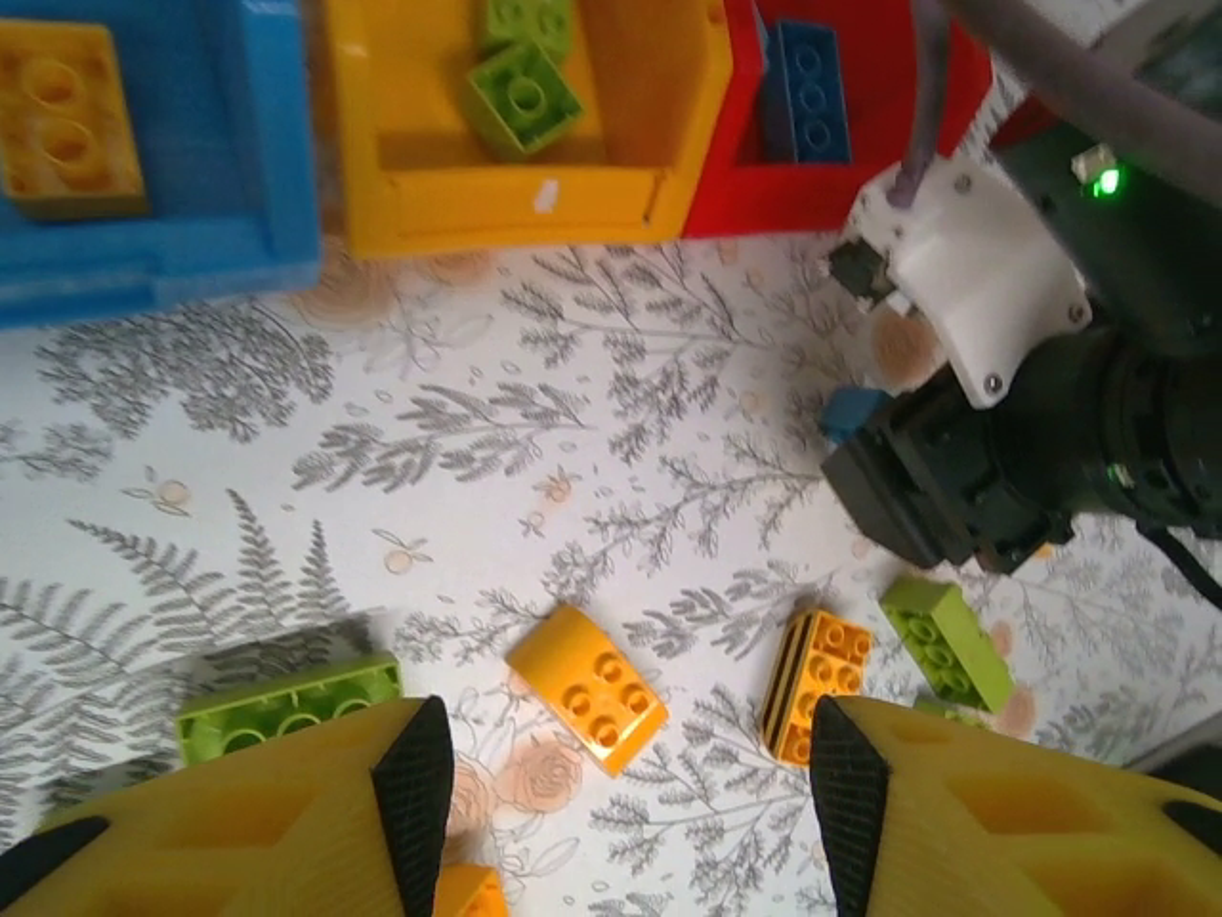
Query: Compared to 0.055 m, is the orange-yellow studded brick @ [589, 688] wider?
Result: No.
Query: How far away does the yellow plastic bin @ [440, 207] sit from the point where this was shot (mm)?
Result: Roughly 232 mm from the viewpoint.
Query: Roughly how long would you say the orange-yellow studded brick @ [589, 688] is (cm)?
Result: About 6.1 cm.
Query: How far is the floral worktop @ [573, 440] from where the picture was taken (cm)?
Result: That's 29.0 cm.
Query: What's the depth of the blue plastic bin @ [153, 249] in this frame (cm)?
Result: Maybe 18.5 cm.
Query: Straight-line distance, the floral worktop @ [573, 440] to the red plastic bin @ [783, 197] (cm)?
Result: About 12.5 cm.
